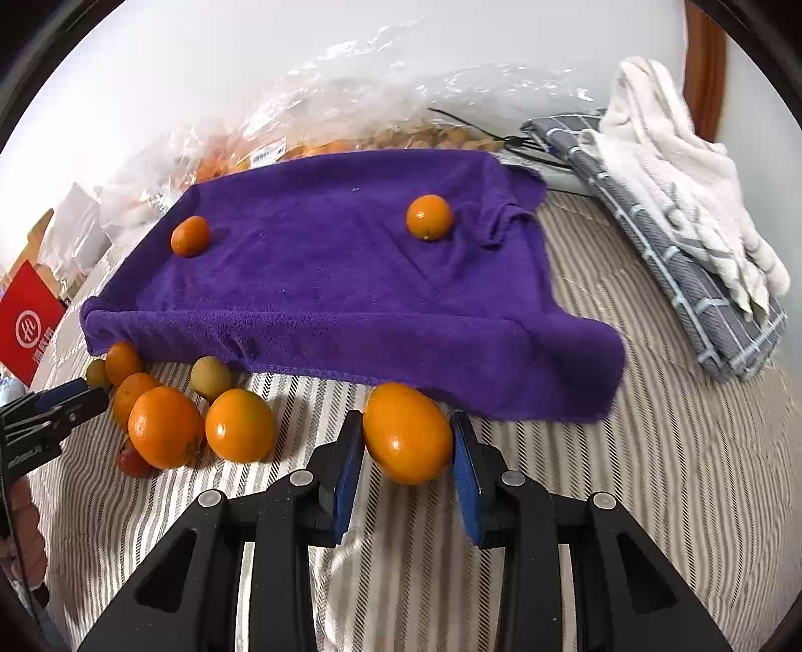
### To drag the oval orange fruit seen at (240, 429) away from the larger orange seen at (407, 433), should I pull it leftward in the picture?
yes

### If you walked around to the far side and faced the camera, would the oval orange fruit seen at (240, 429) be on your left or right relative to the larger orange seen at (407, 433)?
right

